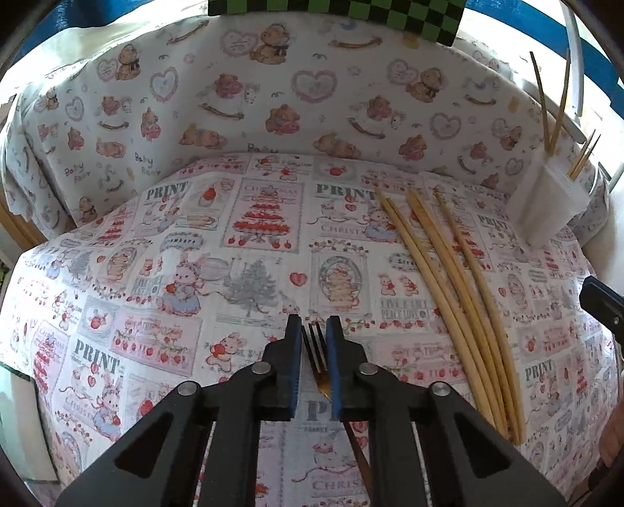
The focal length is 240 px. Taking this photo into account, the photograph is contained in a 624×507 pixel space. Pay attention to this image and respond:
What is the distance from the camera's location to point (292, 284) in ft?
0.479

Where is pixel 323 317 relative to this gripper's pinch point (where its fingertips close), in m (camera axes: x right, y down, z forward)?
(0.008, -0.002, 0.006)

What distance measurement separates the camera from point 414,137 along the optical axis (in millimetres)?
199

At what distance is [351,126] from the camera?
0.192 metres

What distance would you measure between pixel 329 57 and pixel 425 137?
4.84 inches

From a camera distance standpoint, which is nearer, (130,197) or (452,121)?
(452,121)

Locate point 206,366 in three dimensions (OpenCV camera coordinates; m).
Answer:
(-0.057, 0.057, 0.113)

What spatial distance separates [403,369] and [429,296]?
56 mm

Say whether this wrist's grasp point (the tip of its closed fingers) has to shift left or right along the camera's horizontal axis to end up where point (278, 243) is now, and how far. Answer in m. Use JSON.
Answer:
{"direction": "left", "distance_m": 0.021}

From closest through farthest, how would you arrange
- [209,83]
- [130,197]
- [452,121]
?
[209,83], [452,121], [130,197]

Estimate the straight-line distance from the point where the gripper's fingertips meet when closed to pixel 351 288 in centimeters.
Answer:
3.6

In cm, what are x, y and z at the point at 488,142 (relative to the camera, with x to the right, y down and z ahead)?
(19.8, -13.2, 18.7)

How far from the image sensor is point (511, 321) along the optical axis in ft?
0.471

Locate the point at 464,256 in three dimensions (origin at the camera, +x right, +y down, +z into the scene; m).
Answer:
(0.132, -0.004, 0.175)

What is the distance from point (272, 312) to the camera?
0.135 metres

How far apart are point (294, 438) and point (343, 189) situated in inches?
7.38

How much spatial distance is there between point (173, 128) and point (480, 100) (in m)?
0.294

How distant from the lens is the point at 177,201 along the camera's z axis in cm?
18.5

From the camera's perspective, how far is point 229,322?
12.8 cm

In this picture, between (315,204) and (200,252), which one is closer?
(200,252)

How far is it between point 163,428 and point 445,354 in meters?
0.153

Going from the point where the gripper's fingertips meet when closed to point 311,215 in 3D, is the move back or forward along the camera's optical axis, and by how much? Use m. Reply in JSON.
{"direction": "forward", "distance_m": 0.049}

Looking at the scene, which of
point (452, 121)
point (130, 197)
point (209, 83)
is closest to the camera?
point (209, 83)

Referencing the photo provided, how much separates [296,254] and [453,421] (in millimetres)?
132

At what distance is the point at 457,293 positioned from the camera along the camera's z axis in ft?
0.498

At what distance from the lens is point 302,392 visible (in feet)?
0.365

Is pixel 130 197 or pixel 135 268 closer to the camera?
pixel 135 268
